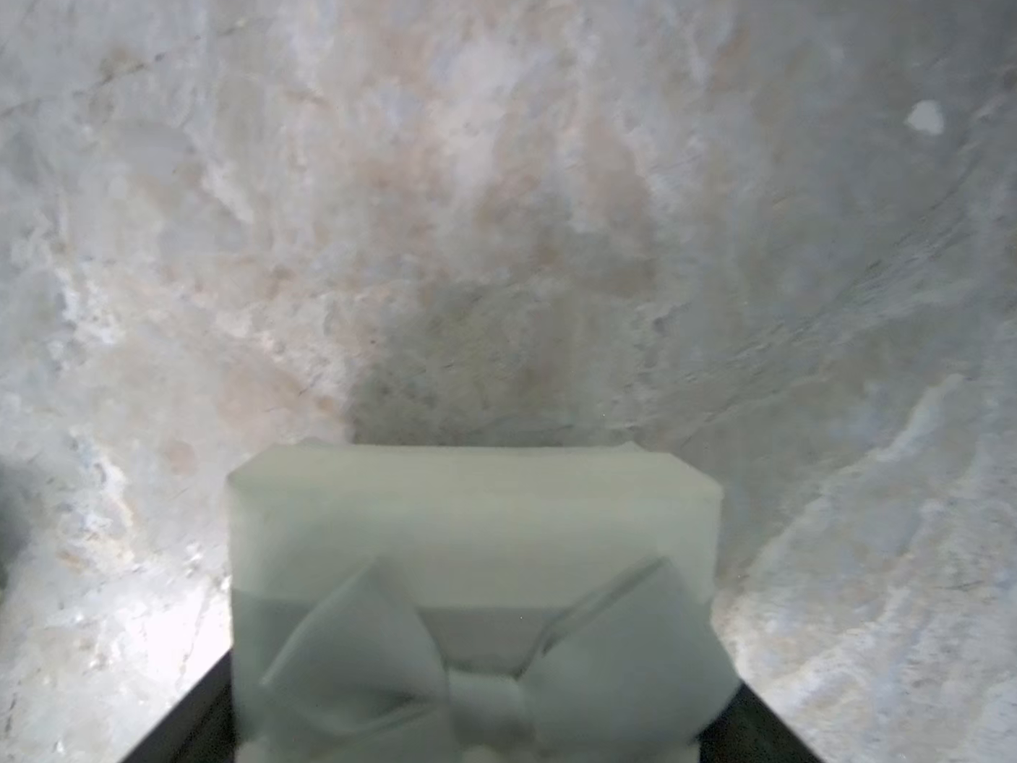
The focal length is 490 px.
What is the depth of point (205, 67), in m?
0.11
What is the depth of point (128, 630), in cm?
12.0
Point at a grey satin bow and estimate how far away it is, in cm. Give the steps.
Pixel: (644, 694)
Edges: (262, 685), (738, 685)
Size in the image = 738 - 262 = 476 px
True size: about 6.5 cm
Depth = focal length * true size / size in the image = 490 * 6.5 / 476 = 6.7 cm
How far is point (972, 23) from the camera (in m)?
0.12
